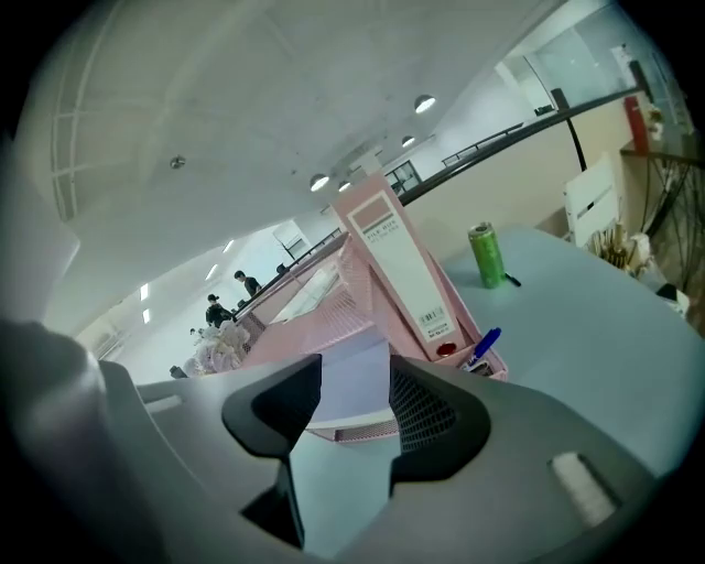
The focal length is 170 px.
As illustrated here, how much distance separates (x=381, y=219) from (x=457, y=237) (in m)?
0.496

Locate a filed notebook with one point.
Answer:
[353, 380]

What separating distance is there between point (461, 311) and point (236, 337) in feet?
1.682

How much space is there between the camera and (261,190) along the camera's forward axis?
3.279m

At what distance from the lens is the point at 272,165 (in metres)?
3.263

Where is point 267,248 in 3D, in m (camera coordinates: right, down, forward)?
(-2.779, -0.878, 4.947)

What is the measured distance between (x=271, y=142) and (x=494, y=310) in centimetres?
420.1

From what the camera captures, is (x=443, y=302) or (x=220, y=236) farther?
(x=220, y=236)

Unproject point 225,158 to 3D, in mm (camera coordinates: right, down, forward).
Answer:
(-2298, -2108, 2152)

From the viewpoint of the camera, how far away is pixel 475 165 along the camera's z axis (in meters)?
0.408

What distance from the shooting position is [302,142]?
10.797 feet

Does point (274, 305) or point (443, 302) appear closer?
point (443, 302)

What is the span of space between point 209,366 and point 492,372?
52.6 centimetres

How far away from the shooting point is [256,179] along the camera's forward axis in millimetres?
3080

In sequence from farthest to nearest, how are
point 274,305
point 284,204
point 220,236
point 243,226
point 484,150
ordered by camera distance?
point 284,204, point 243,226, point 220,236, point 274,305, point 484,150

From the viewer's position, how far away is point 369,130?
438.7cm

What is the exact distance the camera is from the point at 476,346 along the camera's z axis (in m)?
0.187

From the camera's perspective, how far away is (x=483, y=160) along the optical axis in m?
0.396
